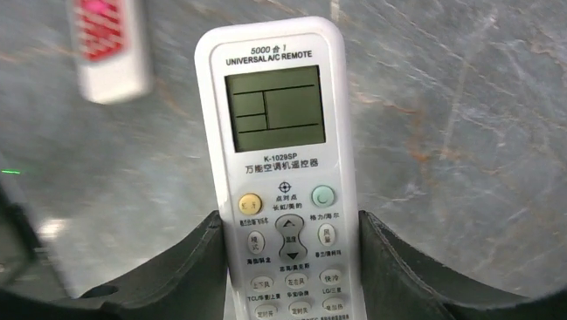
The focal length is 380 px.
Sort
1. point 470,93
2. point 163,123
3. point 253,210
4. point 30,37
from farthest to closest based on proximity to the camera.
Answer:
1. point 30,37
2. point 163,123
3. point 470,93
4. point 253,210

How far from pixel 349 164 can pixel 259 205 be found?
0.033m

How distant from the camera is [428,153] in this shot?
0.709ft

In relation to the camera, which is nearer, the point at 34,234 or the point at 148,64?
the point at 148,64

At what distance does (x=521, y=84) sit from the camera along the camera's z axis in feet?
0.649

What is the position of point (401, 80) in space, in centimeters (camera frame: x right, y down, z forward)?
(7.0, -4.7, 22.2)

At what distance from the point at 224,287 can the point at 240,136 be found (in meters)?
0.049

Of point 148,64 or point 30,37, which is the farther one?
point 30,37

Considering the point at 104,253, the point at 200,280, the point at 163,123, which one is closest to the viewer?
the point at 200,280

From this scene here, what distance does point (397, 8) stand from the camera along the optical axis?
22.2 centimetres

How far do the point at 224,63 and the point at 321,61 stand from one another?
3.1 cm

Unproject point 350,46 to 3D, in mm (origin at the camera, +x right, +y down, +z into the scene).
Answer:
(42, -70, 233)

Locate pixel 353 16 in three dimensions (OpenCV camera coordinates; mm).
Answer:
(43, -88, 232)

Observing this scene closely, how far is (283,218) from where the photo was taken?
12.7cm

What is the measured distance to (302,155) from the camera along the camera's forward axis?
4.87 inches

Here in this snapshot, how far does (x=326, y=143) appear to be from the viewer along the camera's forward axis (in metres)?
0.123

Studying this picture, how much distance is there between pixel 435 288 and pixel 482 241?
15.8cm

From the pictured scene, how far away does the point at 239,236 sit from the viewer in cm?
12.9

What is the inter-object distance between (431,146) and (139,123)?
21.3 cm

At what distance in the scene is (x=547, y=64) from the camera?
0.634 ft

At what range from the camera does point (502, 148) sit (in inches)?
7.93

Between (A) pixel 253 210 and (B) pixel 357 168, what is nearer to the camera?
(A) pixel 253 210

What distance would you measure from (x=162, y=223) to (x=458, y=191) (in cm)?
20.9
